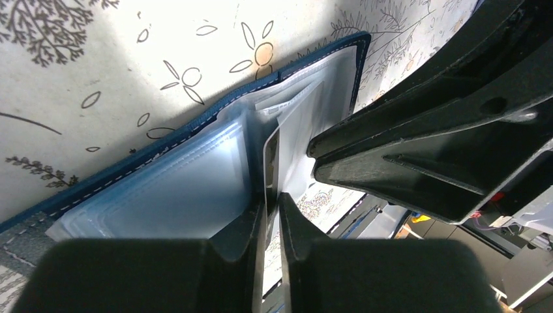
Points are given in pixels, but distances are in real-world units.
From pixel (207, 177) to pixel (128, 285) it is 8 cm.
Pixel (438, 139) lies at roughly 12 cm from the camera.
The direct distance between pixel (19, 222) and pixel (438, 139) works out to 15 cm.
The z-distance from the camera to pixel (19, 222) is 7 cm.
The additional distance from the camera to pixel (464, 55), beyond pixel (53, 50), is 7 cm.
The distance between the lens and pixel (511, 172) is 12 cm.
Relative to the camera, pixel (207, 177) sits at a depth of 11 cm.
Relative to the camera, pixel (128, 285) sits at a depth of 3 cm.
